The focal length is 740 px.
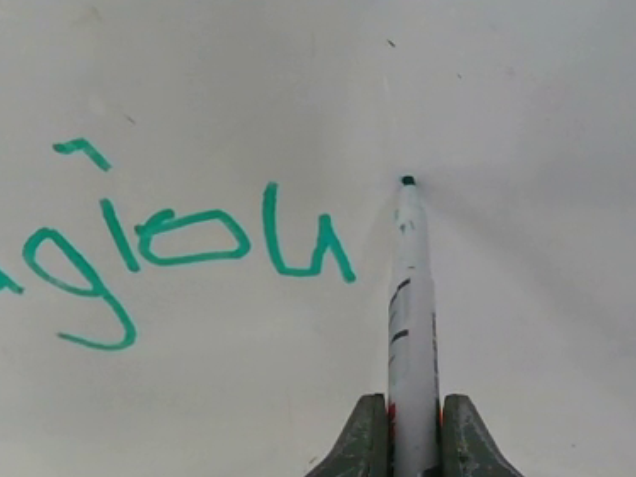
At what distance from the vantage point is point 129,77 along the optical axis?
0.555 feet

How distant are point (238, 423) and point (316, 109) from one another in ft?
0.435

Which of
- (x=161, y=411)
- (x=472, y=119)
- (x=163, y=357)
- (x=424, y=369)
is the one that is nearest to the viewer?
(x=424, y=369)

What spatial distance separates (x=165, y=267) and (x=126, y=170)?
0.106ft

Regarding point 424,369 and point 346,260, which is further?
point 346,260

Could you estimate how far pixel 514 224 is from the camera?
0.619 feet

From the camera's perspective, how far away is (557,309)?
21.0 cm

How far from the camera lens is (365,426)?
0.367 ft

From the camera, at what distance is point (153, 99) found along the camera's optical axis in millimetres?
172

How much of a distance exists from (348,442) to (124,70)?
0.327 ft

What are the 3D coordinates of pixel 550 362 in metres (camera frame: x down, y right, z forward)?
(0.040, 0.075, 0.227)

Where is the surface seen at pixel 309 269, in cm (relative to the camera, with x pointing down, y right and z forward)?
(0.9, -0.2, 20.5)

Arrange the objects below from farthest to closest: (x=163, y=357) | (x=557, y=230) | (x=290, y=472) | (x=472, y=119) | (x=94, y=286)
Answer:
(x=290, y=472) → (x=163, y=357) → (x=94, y=286) → (x=557, y=230) → (x=472, y=119)

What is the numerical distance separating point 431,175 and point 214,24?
5.9cm

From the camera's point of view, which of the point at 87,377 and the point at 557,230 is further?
the point at 87,377

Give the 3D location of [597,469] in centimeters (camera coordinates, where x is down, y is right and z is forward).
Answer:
(9.1, 11.1, 27.1)

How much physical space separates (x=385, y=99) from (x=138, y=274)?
8.7 centimetres

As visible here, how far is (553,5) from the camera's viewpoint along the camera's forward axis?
0.490 feet

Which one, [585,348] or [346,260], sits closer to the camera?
[346,260]

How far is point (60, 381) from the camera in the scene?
0.246 meters

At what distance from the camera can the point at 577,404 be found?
0.795ft

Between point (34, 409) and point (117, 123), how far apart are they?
0.416 feet

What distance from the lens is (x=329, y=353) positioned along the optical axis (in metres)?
0.231
